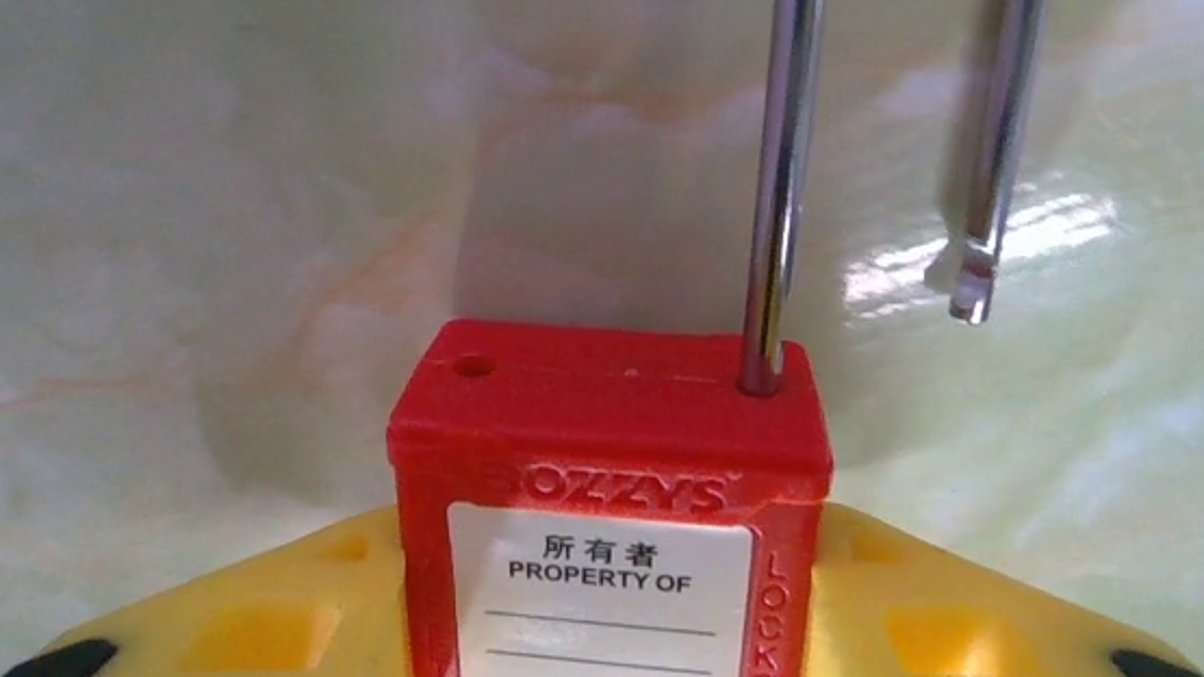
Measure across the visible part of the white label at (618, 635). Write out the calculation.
Real size: about 2.6 cm
Opposite edges: (457, 621), (740, 646)
Apparent size = sqrt((740 - 457)^2 + (646 - 621)^2) = 284 px
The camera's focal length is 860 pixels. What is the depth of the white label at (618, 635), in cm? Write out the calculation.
Distance from the camera = focal length * real size / apparent size = 860 * 2.6 / 284 = 7.9 cm
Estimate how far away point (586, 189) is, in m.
0.086
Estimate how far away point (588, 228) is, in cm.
8.8
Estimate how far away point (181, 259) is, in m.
0.088
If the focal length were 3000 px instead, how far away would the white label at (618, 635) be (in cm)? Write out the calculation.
Distance from the camera = focal length * real size / apparent size = 3000 * 2.6 / 284 = 27.5 cm
